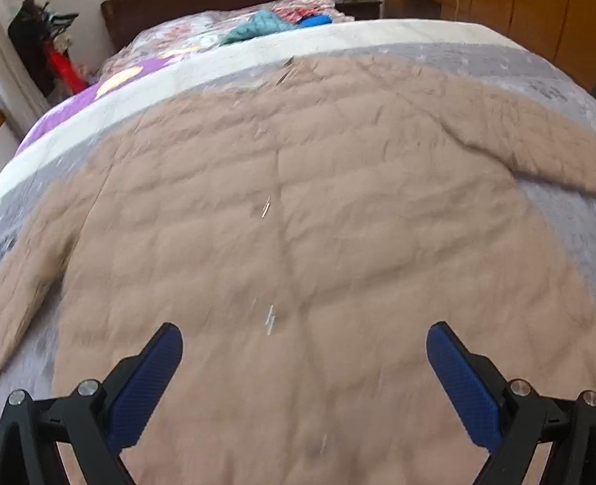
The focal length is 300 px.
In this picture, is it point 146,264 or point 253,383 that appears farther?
point 146,264

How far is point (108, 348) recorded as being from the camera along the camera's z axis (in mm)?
180

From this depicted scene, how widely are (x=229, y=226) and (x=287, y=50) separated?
1.306 ft

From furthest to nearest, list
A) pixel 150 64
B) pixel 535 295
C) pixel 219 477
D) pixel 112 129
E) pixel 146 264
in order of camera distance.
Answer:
pixel 150 64
pixel 112 129
pixel 146 264
pixel 535 295
pixel 219 477

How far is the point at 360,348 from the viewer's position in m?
0.17

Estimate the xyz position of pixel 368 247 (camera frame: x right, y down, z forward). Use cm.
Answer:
(4.9, 0.4, 20.3)

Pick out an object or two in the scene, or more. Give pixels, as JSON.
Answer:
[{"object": "bed", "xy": [595, 265]}]

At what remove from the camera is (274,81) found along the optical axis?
35.5 cm

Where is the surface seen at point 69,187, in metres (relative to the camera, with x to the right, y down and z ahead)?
(-0.295, -0.072, 0.295)

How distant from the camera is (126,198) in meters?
0.27

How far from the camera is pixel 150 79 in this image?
50.1 cm

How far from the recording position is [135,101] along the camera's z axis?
44.8 centimetres

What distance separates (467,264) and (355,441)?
13.8 cm

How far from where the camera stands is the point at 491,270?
0.18 m

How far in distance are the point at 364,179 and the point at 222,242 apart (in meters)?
0.13

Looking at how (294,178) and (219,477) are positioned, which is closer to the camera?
(219,477)

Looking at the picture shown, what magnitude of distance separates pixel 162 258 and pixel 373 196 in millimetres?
175

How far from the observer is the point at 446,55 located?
1.305 ft
